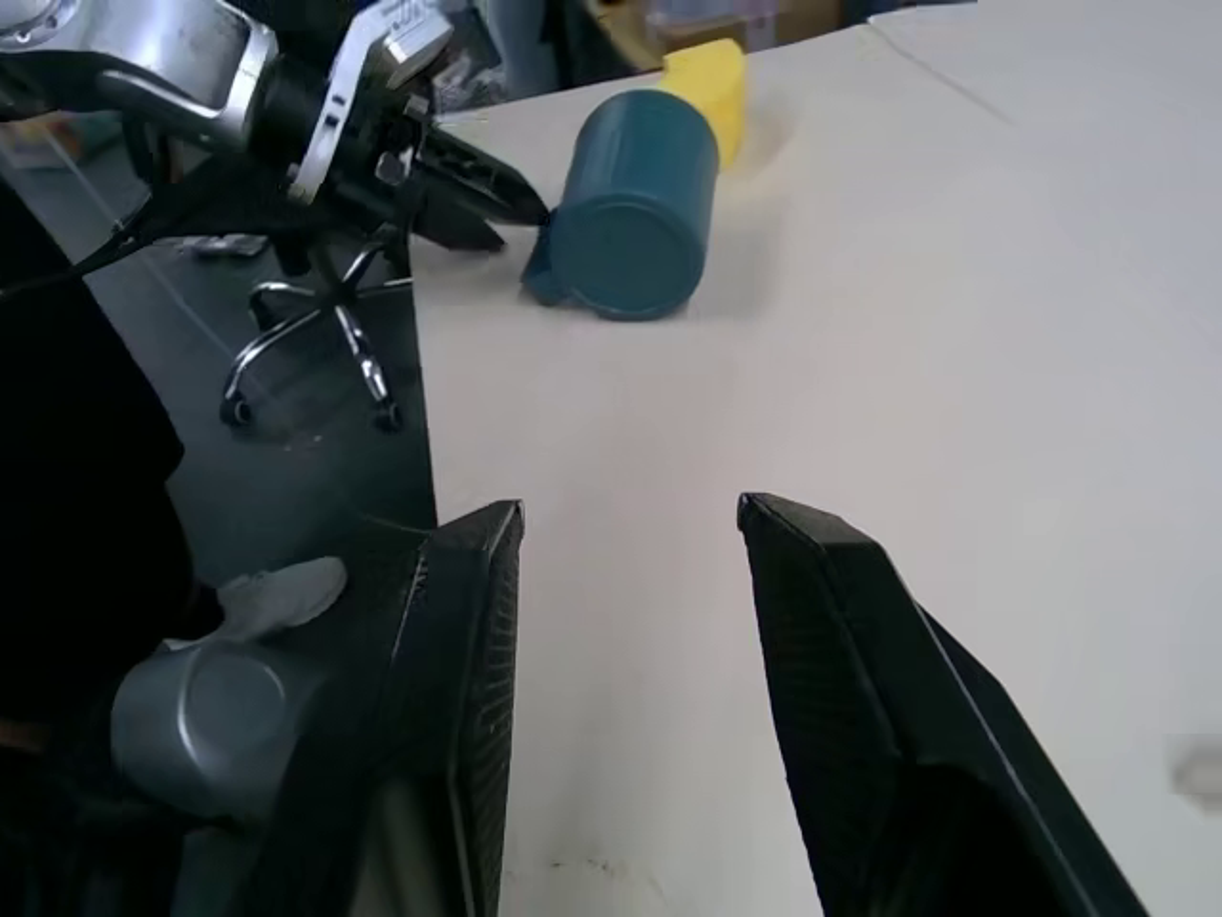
[INFO] width (the mug @ (x=631, y=203)): 71 millimetres
[INFO] the mug @ (x=631, y=203) longest visible dimension: 116 millimetres
[INFO] shallower of the yellow block @ (x=709, y=79) and the mug @ (x=631, y=203): The mug
